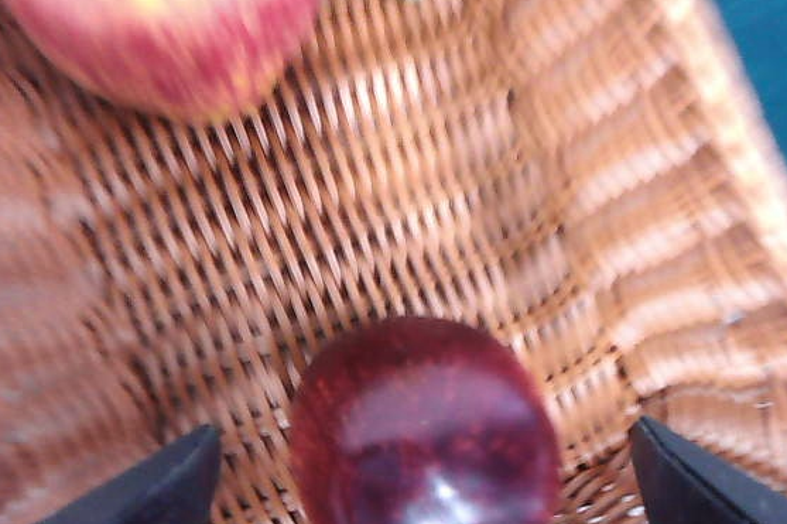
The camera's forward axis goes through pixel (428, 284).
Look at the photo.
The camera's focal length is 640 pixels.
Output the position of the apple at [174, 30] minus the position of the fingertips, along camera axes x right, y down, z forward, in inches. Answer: (-2.1, -3.2, 0.3)
